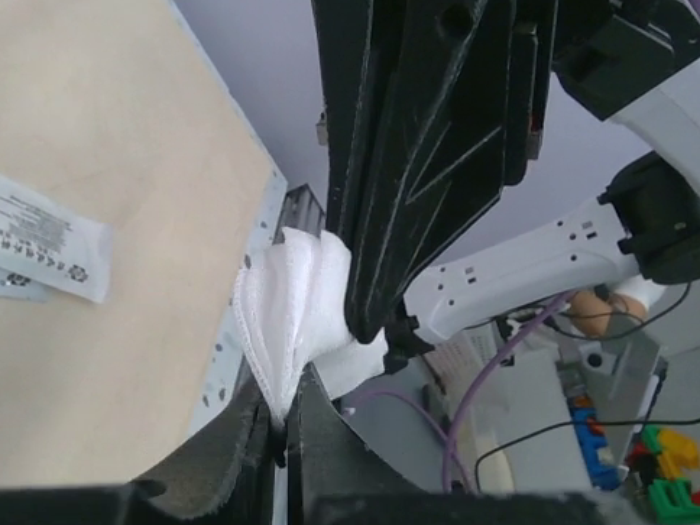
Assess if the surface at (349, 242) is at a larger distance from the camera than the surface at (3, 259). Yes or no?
No.
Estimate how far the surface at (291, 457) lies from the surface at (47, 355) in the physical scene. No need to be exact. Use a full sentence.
Measured point to point, the surface at (47, 355) and the surface at (291, 457) are 11 inches apart.
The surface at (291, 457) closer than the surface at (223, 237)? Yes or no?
Yes.
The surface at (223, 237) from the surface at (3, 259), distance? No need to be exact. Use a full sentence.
The surface at (223, 237) and the surface at (3, 259) are 10 inches apart.
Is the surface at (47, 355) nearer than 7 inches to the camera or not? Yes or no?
No.
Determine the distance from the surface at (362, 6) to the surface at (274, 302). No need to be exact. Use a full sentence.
The segment joining the surface at (362, 6) and the surface at (274, 302) has a length of 3 inches.
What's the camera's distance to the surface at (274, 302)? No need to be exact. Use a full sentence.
From the viewpoint of this photo, the surface at (274, 302) is 5 inches away.
